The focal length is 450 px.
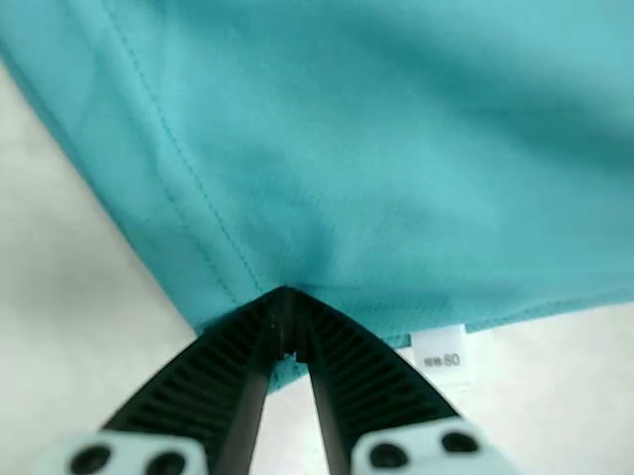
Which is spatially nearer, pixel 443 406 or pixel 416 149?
pixel 443 406

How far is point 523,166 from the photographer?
117 millimetres

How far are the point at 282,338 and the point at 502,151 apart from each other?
0.247 ft

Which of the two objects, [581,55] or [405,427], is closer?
[405,427]

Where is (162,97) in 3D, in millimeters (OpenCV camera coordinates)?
(-35, -32, 103)

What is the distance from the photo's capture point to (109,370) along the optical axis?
0.413 ft

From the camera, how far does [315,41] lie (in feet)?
0.34

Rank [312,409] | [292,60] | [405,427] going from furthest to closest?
[312,409]
[292,60]
[405,427]

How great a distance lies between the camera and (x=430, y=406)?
0.09m

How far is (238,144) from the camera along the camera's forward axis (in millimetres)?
109

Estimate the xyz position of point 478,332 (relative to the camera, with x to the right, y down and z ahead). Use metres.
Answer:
(0.044, 0.026, 0.122)

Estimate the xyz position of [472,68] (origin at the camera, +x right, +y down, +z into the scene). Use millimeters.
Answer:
(37, -40, 107)

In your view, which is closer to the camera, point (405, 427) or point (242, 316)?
point (405, 427)

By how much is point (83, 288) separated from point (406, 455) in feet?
0.29

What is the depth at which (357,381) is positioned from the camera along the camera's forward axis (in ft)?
0.30

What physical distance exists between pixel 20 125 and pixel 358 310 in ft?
0.30

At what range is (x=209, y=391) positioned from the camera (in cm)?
9.0

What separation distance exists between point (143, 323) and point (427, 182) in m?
0.08

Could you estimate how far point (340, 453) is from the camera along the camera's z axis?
8.0 cm

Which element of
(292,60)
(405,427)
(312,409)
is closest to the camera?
(405,427)

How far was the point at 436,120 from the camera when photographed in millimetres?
113

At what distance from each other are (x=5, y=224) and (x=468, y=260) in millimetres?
115

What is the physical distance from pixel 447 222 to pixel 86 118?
90mm
